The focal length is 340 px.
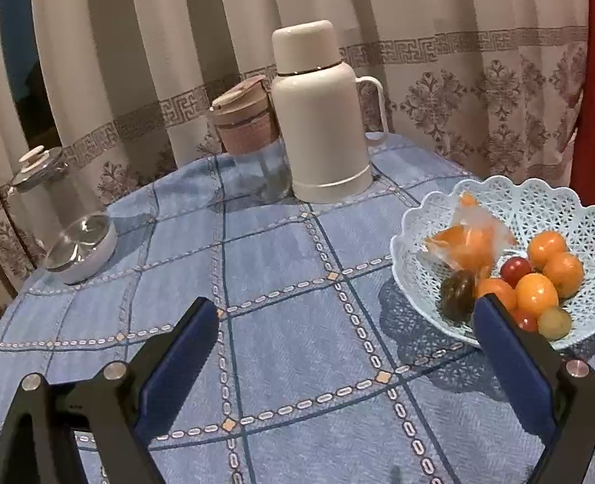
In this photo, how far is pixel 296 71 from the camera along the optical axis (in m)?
0.39

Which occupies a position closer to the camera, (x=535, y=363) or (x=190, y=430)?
(x=535, y=363)

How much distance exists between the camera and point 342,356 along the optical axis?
26.9cm

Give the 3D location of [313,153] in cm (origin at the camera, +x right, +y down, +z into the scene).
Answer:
(2.0, -11.8, 44.3)

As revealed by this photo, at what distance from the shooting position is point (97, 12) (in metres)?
0.46

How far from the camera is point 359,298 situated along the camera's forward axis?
0.32 metres

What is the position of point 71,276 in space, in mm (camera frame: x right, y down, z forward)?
(-366, 65, 455)

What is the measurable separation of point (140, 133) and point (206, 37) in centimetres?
22.9

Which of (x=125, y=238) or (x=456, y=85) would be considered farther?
(x=456, y=85)

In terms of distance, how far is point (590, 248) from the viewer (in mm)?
230

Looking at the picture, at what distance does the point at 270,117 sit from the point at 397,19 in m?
0.36

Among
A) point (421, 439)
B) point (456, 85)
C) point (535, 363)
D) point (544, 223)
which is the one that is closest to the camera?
point (535, 363)

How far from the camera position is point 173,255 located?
451 mm

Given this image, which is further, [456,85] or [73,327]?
[456,85]

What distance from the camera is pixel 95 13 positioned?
0.46 m

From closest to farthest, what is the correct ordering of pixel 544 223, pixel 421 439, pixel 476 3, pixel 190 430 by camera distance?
pixel 421 439 < pixel 190 430 < pixel 544 223 < pixel 476 3

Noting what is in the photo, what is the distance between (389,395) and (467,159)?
2.407 ft

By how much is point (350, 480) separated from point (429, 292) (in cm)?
17.2

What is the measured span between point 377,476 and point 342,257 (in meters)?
0.23

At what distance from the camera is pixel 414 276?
0.28m

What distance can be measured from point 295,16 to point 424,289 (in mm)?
513

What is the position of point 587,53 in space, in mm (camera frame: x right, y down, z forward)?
(882, -568, 631)

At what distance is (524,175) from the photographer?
2.444 feet
